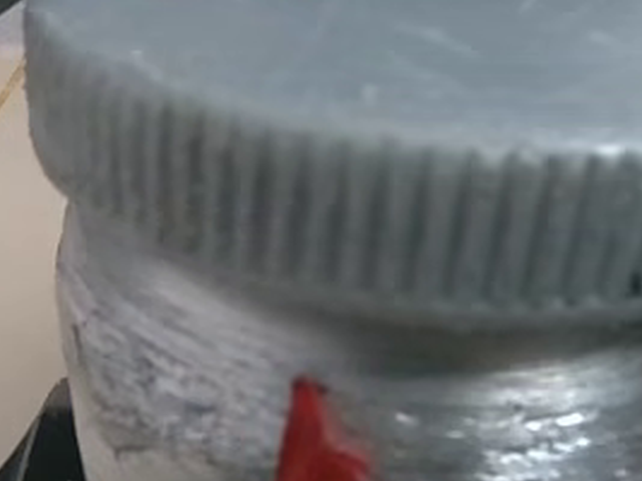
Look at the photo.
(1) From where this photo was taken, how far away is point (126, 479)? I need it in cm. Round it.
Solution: 6 cm
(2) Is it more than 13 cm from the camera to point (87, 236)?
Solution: no
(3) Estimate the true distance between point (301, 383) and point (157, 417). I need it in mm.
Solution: 9 mm
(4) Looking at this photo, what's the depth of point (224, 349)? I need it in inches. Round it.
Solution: 2 in
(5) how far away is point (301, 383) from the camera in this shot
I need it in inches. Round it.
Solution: 2 in
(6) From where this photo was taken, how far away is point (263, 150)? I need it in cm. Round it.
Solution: 5 cm
